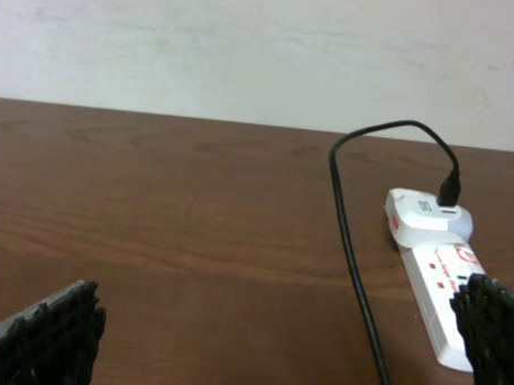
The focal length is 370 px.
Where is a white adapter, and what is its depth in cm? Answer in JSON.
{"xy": [431, 228], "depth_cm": 32.5}
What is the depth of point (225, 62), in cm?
57.3
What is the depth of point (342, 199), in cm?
43.9
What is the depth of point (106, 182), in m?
0.439
